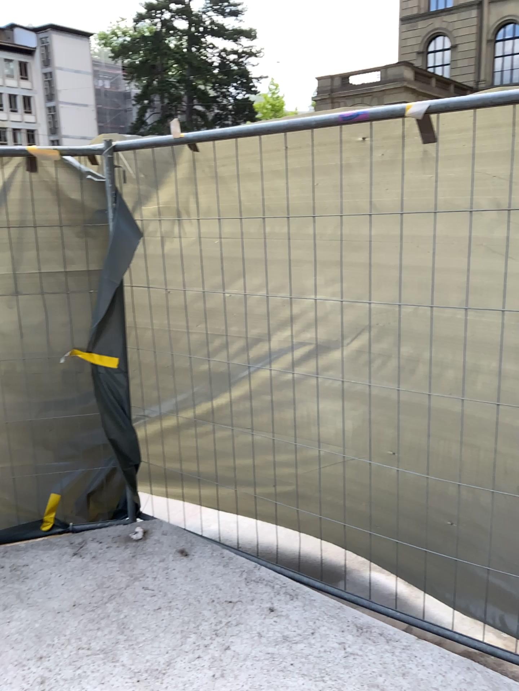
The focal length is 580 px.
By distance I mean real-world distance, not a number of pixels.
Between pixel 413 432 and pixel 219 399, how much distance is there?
101 centimetres

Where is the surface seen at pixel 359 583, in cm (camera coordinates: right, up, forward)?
(44, -107, 256)

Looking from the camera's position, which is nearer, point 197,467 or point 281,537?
point 281,537

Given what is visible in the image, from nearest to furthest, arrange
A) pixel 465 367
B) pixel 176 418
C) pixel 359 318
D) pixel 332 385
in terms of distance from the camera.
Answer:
pixel 465 367 < pixel 359 318 < pixel 332 385 < pixel 176 418

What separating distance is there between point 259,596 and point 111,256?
1517mm

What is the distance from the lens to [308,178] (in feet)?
7.18

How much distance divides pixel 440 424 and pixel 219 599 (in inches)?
43.7

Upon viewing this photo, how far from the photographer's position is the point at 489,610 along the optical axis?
2230 millimetres

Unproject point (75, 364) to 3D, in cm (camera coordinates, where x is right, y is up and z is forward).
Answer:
(-87, -10, 271)

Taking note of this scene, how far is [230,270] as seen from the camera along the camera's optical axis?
8.87ft

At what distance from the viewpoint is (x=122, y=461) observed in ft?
9.30

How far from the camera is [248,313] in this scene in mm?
2734

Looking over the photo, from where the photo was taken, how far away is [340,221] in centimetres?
223

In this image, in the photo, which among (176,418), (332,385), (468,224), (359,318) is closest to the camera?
(468,224)

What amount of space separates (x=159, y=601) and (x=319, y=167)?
5.65 feet

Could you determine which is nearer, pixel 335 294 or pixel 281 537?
pixel 335 294

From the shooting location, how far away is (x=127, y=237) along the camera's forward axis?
2.47 m

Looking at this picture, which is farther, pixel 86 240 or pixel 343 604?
pixel 86 240

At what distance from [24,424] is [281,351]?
1.29m

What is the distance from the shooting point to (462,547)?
235 cm

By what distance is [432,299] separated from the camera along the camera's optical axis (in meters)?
2.16

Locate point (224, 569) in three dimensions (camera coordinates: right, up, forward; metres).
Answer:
(-0.15, -0.91, 2.31)

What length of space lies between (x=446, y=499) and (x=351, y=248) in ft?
3.65
